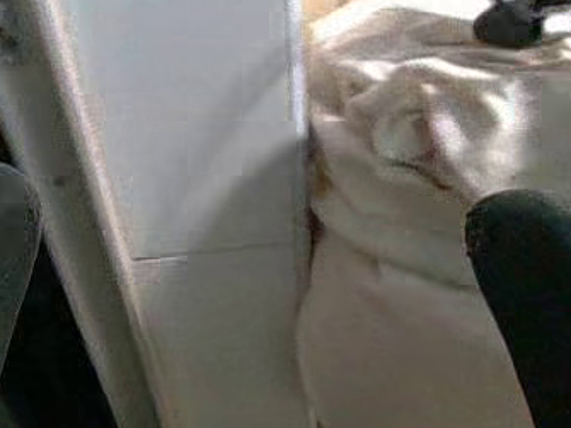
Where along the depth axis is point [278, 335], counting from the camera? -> Point [278, 335] is at a depth of 52.5 cm.
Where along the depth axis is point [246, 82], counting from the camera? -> Point [246, 82] is at a depth of 38.3 cm.
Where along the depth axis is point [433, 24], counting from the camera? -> Point [433, 24] is at a depth of 37.4 cm.
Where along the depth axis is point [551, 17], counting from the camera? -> Point [551, 17] is at a depth of 34.1 cm.
